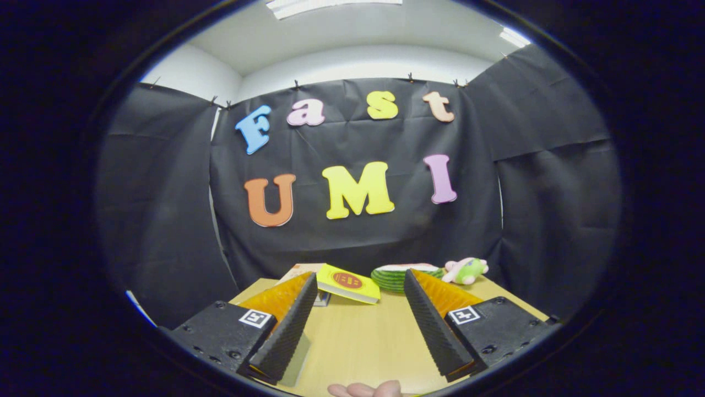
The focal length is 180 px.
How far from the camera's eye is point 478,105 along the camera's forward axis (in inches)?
32.91

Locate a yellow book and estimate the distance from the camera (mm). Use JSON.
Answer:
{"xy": [350, 283], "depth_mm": 656}

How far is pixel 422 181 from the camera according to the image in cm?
91.6

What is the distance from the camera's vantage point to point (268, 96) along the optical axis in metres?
0.944

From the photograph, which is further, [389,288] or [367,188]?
[367,188]

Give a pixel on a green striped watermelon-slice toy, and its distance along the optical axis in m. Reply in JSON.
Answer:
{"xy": [394, 277], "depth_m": 0.668}

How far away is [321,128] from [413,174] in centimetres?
59.7

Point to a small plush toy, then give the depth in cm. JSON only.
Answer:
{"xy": [466, 269], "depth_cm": 57.1}

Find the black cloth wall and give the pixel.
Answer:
[166,220]

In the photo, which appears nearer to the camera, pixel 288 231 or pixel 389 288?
pixel 389 288

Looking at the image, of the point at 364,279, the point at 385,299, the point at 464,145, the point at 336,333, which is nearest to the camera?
the point at 336,333

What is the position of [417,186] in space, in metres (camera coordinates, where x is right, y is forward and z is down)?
(0.307, 0.918, -0.116)

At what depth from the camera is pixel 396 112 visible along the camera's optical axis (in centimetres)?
92.8

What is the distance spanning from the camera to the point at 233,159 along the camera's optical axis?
3.102 feet

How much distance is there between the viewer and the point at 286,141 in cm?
94.5

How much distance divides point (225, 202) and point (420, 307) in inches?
46.70

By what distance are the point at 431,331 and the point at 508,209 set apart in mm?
1116

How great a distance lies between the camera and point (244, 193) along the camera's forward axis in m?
0.956

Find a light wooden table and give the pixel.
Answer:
[357, 342]

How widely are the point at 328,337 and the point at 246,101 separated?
5.439 ft

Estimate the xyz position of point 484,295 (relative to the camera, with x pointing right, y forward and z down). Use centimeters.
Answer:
(45.9, 46.3, 38.3)

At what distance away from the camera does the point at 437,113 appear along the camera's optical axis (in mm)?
907
